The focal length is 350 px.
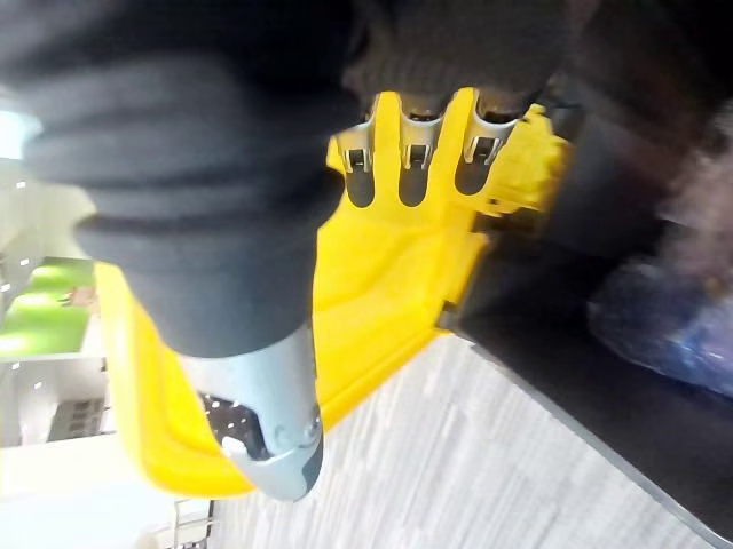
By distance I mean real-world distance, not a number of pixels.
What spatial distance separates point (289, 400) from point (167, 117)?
0.235ft

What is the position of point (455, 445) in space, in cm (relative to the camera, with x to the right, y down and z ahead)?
(23.6, 38.4, 83.4)

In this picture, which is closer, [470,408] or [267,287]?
[267,287]

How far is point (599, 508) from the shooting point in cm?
58.0

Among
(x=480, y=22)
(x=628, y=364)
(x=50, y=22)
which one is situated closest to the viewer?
(x=50, y=22)

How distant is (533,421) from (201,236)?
0.78 m

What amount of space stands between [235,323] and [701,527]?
0.30 metres

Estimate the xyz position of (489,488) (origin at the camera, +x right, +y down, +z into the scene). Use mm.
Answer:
(289, 443, 756)

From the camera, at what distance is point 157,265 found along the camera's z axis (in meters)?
0.06

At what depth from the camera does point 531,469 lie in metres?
0.68

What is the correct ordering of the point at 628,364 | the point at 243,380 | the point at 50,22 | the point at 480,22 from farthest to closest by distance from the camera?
the point at 628,364 → the point at 243,380 → the point at 480,22 → the point at 50,22

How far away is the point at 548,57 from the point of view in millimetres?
69

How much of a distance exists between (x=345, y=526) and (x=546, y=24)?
1.42 metres

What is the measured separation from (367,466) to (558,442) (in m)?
0.63

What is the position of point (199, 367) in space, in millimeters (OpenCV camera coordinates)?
(-37, 19, 82)

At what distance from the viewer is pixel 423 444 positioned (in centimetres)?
91.5

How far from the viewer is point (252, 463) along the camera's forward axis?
9.7cm

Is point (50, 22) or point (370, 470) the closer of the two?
point (50, 22)

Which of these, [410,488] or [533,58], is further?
[410,488]

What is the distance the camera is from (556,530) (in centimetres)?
63.6

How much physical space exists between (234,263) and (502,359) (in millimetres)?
331

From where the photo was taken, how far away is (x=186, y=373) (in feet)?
0.28

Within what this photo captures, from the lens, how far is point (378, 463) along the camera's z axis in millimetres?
1055
